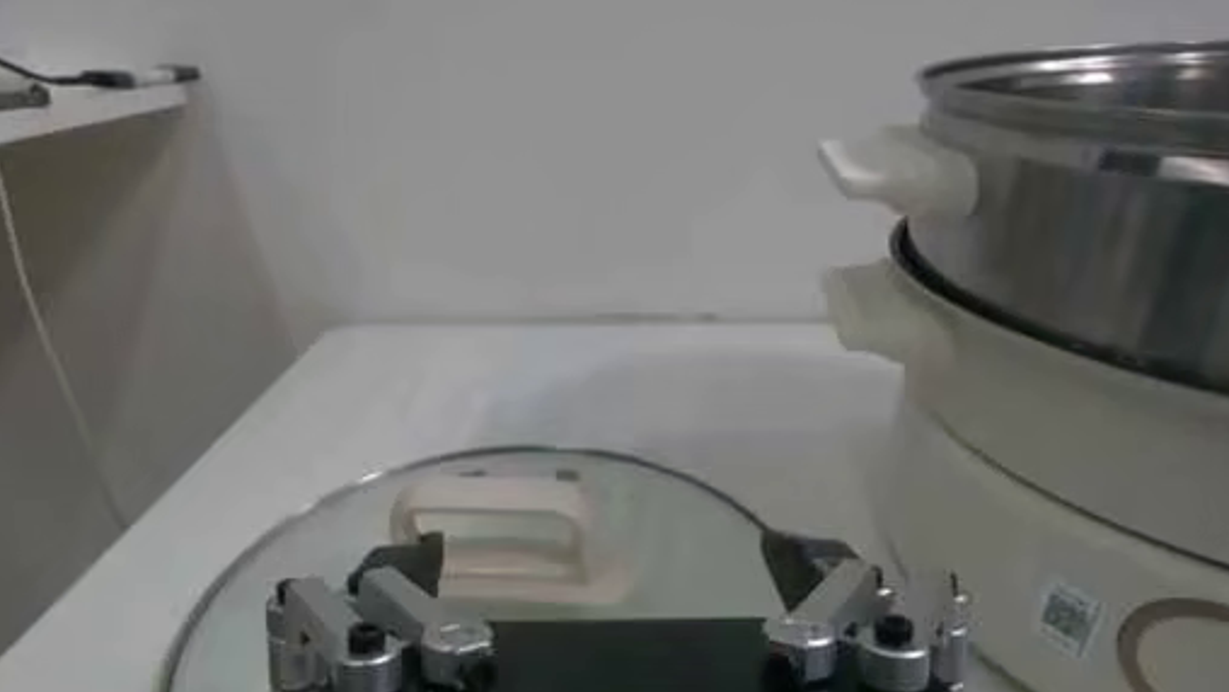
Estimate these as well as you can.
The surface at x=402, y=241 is 7.2 centimeters above the table.
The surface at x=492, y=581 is 3.5 centimeters above the table.
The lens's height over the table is 26.2 centimeters.
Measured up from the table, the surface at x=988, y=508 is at 7.7 centimeters.
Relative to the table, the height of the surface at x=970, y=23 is 22.3 centimeters.
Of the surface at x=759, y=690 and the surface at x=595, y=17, the surface at x=595, y=17 is higher.
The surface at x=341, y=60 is 22.0 centimeters above the table.
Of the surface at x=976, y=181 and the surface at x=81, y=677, the surface at x=976, y=181 is higher.
